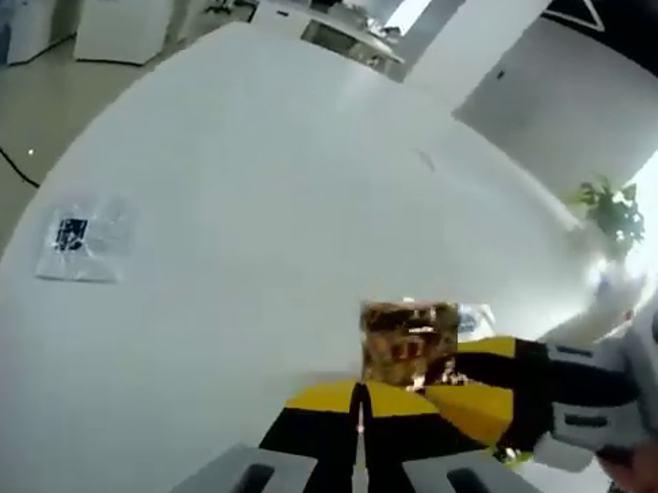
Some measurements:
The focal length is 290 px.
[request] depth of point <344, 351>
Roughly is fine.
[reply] ~9 inches.
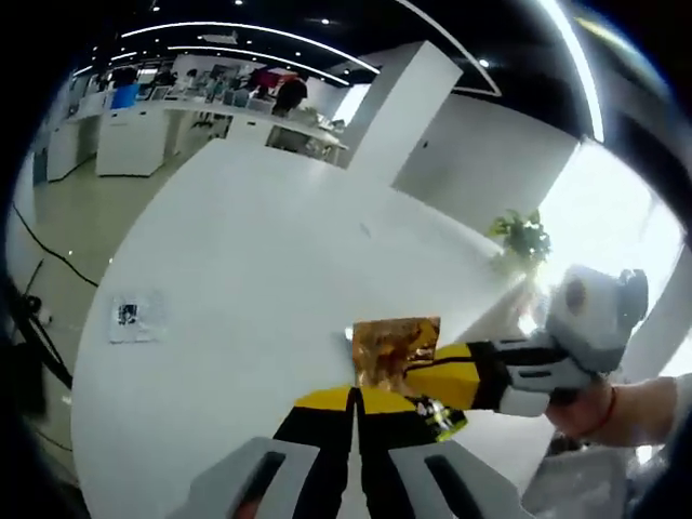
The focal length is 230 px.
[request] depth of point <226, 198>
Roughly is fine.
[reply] ~15 inches.
